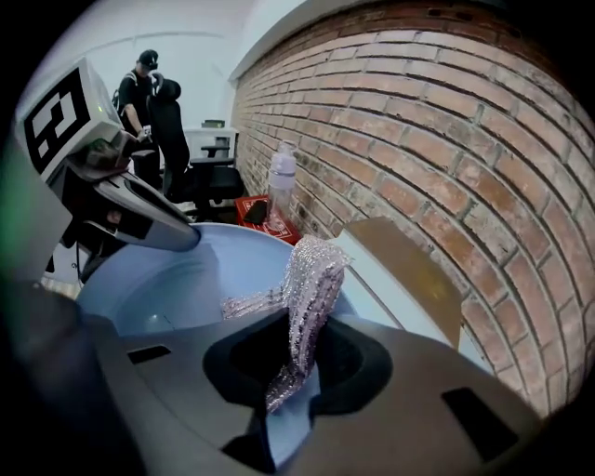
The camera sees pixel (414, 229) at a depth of 24.1 centimeters.
